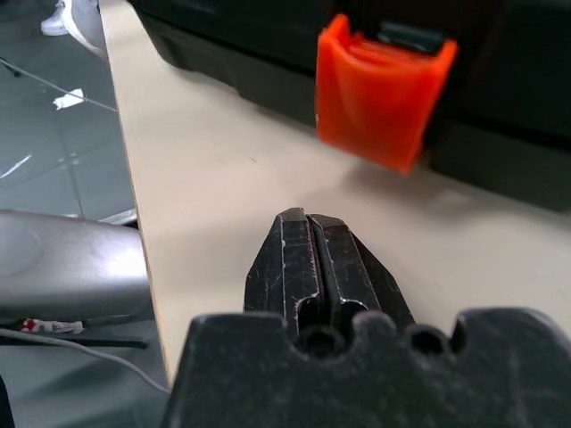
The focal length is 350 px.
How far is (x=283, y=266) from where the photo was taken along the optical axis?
0.073m

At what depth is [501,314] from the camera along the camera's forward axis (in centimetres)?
5.7

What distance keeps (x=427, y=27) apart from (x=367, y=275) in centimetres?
6.0

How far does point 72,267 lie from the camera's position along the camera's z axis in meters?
0.277

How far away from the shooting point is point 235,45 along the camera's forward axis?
0.378 ft

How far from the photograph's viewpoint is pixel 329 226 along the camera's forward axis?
98 mm

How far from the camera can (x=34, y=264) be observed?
0.271 metres

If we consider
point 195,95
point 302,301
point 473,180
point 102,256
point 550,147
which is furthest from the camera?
point 102,256

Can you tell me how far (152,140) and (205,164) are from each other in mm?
27

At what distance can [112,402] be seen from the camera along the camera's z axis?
2.520 ft

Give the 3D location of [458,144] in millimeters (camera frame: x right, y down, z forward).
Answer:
(48, -19, 98)

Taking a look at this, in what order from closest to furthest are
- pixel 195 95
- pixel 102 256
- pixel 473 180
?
1. pixel 473 180
2. pixel 195 95
3. pixel 102 256

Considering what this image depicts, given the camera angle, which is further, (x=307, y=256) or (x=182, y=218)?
(x=182, y=218)

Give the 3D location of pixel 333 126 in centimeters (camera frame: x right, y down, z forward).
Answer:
(1.3, -2.3, 9.6)

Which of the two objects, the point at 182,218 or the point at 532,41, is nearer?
the point at 532,41

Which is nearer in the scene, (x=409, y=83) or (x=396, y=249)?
(x=409, y=83)

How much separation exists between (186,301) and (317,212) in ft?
0.153

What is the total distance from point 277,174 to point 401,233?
46 mm

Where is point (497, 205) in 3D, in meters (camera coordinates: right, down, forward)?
(0.065, -0.002, 0.106)

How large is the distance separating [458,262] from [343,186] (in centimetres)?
4.0

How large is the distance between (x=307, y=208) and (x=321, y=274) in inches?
1.60

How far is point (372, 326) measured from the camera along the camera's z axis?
60mm

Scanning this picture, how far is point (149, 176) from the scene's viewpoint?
0.423ft
